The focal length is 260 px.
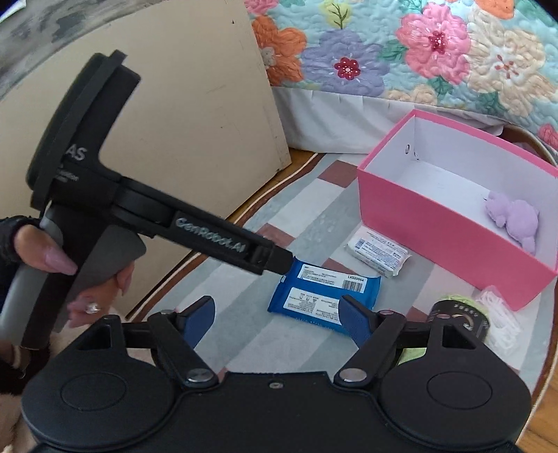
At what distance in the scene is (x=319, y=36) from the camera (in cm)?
35.0

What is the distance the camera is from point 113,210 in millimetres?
106

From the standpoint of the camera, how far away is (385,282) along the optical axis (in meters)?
0.315

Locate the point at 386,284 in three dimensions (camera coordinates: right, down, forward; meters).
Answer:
(0.142, 0.058, 0.313)

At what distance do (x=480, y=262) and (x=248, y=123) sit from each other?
407 mm

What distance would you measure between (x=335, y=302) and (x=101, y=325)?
26.6cm

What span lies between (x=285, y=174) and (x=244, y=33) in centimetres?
28.8

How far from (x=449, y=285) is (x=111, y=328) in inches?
14.03

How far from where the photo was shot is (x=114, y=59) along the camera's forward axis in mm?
79

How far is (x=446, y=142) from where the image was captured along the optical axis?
352 mm

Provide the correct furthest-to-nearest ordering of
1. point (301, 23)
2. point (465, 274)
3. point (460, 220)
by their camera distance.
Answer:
point (301, 23) > point (465, 274) > point (460, 220)

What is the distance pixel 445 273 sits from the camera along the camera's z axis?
29.5 centimetres

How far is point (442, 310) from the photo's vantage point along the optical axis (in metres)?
0.215

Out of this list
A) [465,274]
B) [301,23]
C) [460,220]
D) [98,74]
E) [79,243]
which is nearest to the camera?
[98,74]

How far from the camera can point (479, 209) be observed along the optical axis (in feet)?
1.071

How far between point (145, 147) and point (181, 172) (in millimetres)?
73

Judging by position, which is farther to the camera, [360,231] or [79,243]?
[360,231]

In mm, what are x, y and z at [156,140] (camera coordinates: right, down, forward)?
(-166, -137, 311)

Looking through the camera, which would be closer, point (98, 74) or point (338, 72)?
point (98, 74)

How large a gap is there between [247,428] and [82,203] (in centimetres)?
12.1

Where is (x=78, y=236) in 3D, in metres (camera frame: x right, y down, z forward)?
(-0.111, -0.002, 0.114)

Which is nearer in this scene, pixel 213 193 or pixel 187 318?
pixel 187 318

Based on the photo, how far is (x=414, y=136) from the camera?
0.397 metres
